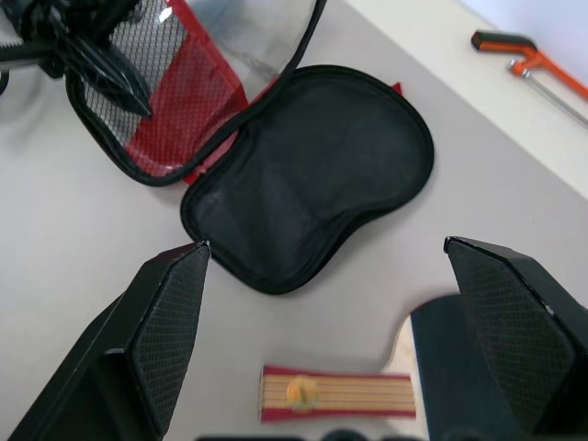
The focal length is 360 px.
dist point (404, 144) to the hacksaw located at (505, 43): 10.3 inches
distance from point (112, 152) to point (582, 84): 22.0 inches
closest between point (404, 144) and point (411, 393): point (411, 393)
the hacksaw located at (505, 43) distance from lens: 18.7 inches
depth margin point (444, 382) over point (137, 414): 7.0 inches
closer: point (112, 152) or point (290, 384): point (290, 384)
3D dist point (411, 393) to point (444, 382): 1.1 inches
point (582, 84) depth (from camera): 18.2 inches
